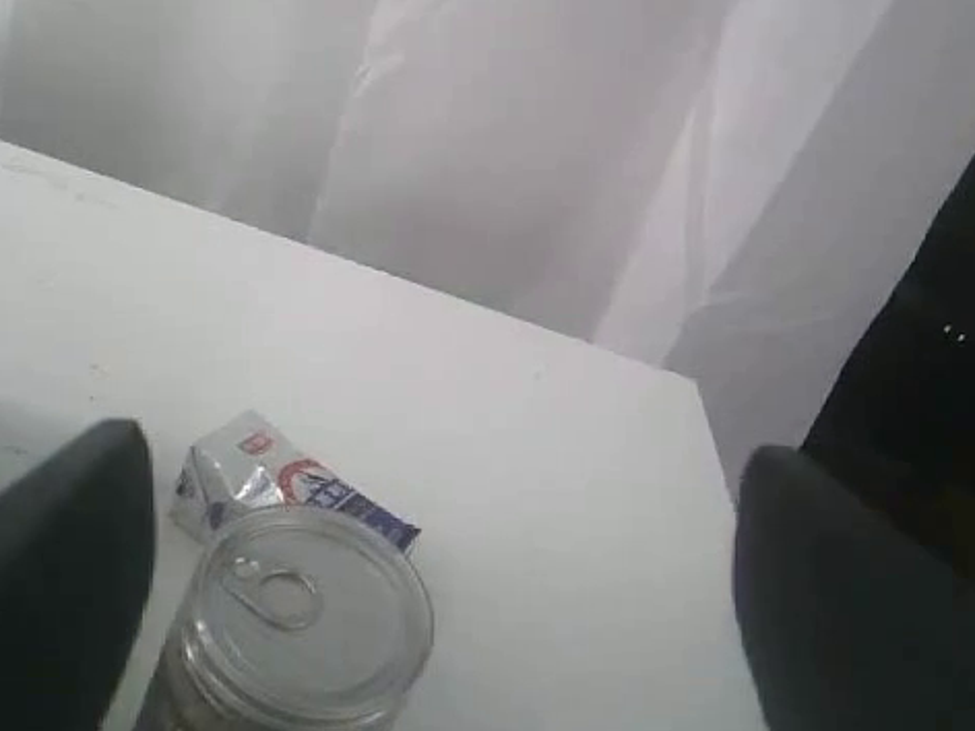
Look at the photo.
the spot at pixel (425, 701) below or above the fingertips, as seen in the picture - below
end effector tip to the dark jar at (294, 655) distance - 194 millimeters
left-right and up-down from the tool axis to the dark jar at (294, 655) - left 43 millimeters, down 139 millimeters
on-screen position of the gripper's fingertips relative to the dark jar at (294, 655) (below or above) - above
